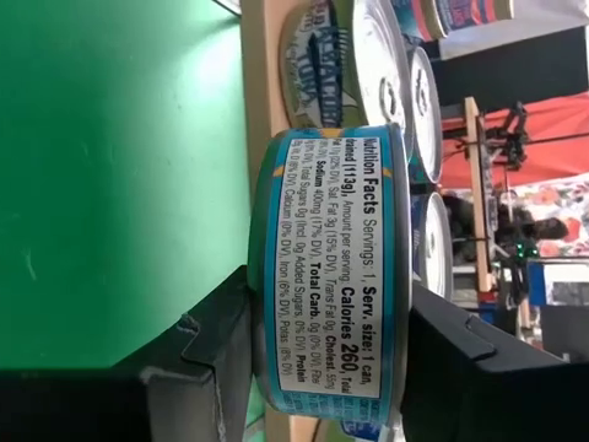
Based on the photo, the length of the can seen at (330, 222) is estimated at 2.7 inches.
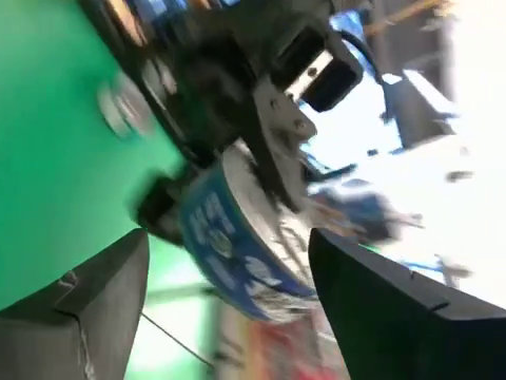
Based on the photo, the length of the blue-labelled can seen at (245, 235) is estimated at 2.8 inches.
